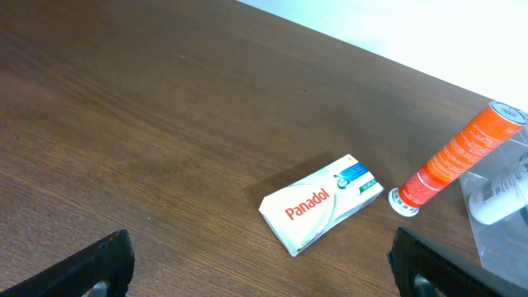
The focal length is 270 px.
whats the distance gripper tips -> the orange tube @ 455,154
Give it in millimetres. ~213 mm.
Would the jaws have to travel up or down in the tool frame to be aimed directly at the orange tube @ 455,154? Down.
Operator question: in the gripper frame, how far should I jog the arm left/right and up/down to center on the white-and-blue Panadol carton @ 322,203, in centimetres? 5.2 cm right / 7.6 cm down.
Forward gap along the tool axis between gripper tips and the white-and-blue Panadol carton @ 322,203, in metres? ~0.122 m.
